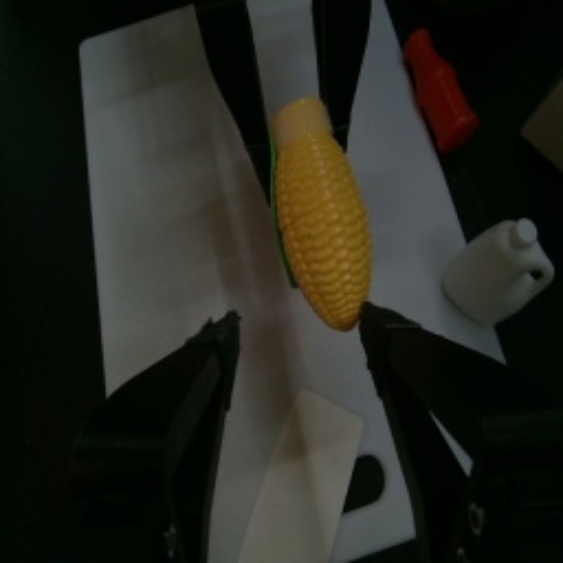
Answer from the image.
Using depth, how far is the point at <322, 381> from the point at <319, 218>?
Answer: Close to 12.5 cm.
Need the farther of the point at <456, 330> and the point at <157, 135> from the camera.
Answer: It would be the point at <157, 135>.
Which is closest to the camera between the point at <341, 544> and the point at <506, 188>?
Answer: Closer: the point at <341, 544>
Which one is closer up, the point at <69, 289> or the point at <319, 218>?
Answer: The point at <319, 218>, it seems.
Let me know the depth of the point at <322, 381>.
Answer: I'd estimate 24.0 cm.
